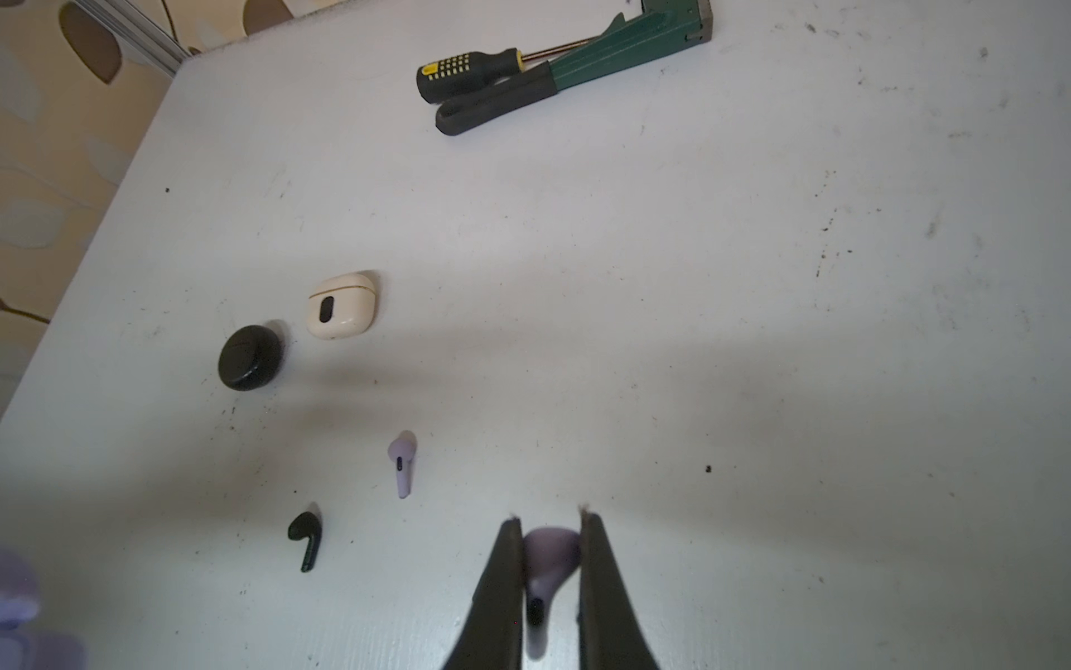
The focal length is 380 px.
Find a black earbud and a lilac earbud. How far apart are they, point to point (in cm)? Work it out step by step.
Black earbud: pixel (303, 529), depth ≈ 23.8 cm
Lilac earbud: pixel (403, 448), depth ≈ 23.4 cm
Gap in the image plane ≈ 8.2 cm
Depth gap = 23.8 − 23.4 = 0.4 cm
Total distance = √(gap in the image plane² + depth gap²) = √(8.2² + 0.4²) = 8.2 cm
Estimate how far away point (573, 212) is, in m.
0.265
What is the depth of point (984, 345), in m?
0.173
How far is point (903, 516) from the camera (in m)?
0.163
